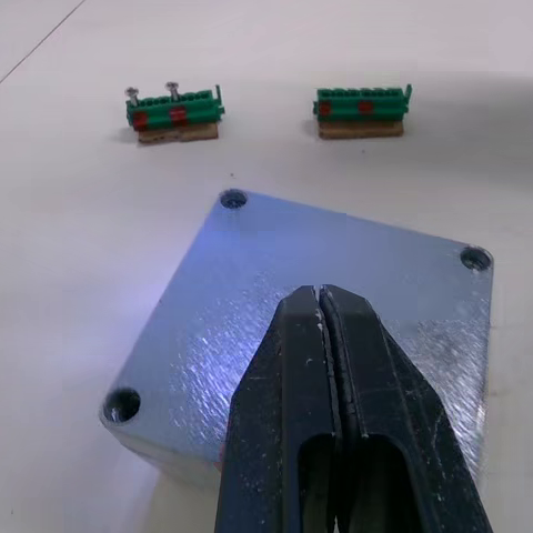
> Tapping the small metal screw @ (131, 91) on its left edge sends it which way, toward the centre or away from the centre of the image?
Toward the centre
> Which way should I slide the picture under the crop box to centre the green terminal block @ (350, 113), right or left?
Left
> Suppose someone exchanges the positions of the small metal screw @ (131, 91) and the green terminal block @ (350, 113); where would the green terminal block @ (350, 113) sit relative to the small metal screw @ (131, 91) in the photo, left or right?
Left
